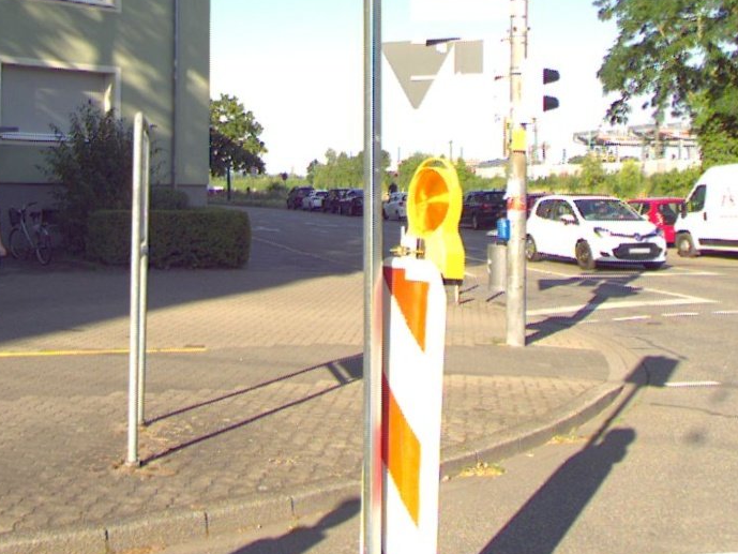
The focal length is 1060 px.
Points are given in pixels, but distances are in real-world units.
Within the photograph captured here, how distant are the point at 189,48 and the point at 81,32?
9.82 ft

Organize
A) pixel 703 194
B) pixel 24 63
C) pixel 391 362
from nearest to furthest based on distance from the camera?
pixel 391 362 < pixel 24 63 < pixel 703 194

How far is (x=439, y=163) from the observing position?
3.40 m

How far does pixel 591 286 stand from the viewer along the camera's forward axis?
17.9m

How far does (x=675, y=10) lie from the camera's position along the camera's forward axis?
3608 centimetres

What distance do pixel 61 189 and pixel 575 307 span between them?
438 inches

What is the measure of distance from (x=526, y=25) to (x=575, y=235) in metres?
11.8

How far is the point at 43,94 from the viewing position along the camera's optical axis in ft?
70.0

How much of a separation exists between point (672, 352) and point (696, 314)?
3466 mm

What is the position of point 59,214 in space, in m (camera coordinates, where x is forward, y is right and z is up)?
(19.36, -5.80, 1.10)

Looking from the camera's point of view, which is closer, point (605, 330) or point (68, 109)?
point (605, 330)

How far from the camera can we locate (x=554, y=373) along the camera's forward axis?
30.4 feet

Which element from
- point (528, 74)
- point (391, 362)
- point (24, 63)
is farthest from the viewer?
point (24, 63)

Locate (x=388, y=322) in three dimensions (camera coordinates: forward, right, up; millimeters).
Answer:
(12254, 184, -483)

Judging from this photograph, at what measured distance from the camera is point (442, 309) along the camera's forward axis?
575 inches

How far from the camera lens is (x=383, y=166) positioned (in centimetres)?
330

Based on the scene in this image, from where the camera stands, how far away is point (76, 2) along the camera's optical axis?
70.2 ft

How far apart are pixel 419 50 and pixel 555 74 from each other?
1519mm

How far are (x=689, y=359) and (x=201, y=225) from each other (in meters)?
11.0

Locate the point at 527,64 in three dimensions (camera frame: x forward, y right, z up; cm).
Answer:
(1108, 158, 208)

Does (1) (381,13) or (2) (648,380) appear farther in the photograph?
(2) (648,380)

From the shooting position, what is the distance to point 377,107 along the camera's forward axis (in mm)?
3350

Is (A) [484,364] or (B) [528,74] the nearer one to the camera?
(A) [484,364]
